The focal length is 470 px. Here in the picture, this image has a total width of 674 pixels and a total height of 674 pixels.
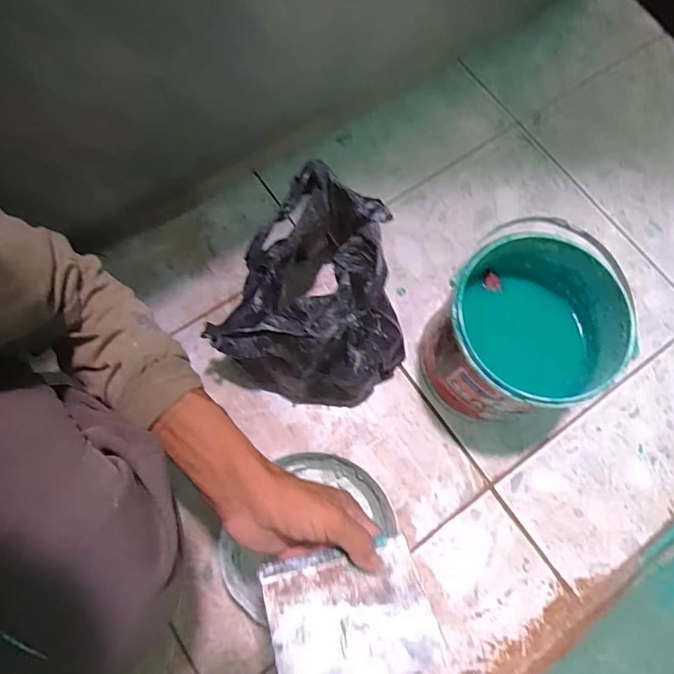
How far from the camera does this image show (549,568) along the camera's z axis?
57.6 centimetres

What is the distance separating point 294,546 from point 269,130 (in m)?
0.615

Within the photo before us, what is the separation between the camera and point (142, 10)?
447mm

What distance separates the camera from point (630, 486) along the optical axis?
609 millimetres

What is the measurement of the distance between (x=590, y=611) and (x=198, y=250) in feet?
2.258

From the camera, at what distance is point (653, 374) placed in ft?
2.149

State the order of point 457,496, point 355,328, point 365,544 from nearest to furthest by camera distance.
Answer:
point 365,544
point 355,328
point 457,496

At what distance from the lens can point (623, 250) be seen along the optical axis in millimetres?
706

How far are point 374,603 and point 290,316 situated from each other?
0.273 m

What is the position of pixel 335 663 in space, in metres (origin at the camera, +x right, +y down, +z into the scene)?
(-0.001, 0.220, 0.318)

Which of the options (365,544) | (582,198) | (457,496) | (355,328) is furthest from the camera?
(582,198)

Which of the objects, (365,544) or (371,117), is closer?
(365,544)

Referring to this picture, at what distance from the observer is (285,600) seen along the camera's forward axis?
343mm

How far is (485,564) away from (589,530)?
0.465 ft

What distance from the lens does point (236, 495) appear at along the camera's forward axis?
33.9 centimetres

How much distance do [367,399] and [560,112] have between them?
1.909 feet

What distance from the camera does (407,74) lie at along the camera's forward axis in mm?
872

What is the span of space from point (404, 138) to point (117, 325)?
1.830 ft

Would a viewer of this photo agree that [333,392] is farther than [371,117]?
No

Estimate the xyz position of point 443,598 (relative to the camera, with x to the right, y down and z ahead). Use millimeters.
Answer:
(127, 310, 562)

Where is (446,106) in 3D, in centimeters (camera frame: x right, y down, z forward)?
(17.4, -36.5, 75.0)

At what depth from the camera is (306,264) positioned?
0.657m

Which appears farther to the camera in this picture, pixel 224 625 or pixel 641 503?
pixel 641 503
